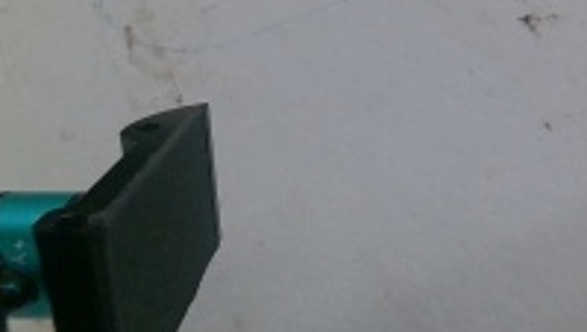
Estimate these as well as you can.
Please report the distance between the lens and pixel (497, 198). Answer in cm. Answer in a sentence.
=> It's roughly 16.0 cm from the lens.
Can you tell if pixel (22, 13) is closer to the camera than pixel (227, 198)? Answer yes or no.
=> No
how far away is pixel (68, 107) from the camera in this shot
Answer in cm. Answer in a sentence.
=> That's 19.1 cm.
Camera distance of pixel (341, 77)? Answer in cm. Tell me briefly.
=> Roughly 19.0 cm.
